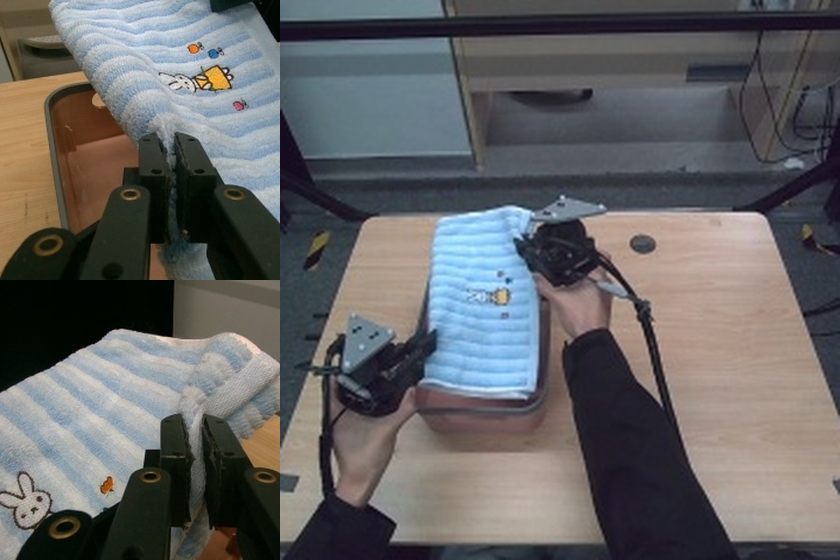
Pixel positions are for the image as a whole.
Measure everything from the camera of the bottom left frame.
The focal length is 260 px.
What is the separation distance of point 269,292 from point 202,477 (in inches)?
50.94

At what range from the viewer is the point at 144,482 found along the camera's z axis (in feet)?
0.22

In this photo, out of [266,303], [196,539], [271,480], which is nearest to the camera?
[271,480]

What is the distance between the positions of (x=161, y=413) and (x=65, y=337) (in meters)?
1.06

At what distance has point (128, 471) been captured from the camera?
113mm

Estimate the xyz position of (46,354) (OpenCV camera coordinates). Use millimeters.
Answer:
(-369, -265, 1081)

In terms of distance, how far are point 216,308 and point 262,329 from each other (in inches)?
10.58

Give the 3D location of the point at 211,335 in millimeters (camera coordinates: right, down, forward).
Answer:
(409, -481, 1423)

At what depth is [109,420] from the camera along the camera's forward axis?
14.4cm

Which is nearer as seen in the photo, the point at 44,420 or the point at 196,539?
the point at 196,539

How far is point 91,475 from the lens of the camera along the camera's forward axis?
118 mm

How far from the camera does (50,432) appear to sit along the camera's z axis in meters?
0.14

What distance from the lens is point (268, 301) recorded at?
3.662ft

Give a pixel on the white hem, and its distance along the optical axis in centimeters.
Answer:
[242, 387], 11.2 centimeters

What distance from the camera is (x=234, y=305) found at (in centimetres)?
123.6

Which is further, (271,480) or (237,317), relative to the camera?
(237,317)

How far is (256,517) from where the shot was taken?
0.190 feet

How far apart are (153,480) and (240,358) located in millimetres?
83
